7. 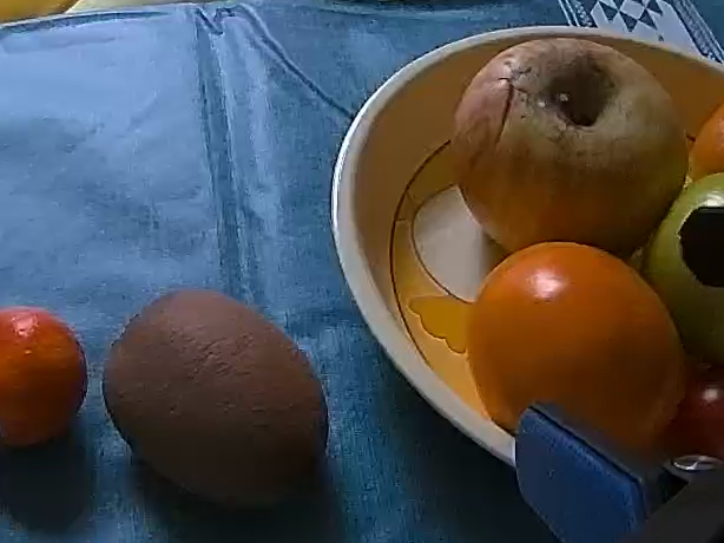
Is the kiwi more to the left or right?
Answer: Left
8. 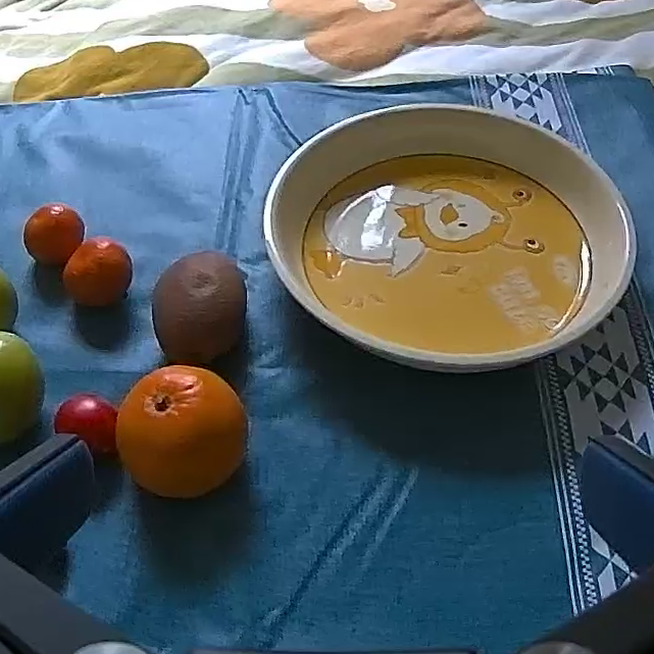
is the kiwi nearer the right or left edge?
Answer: Left
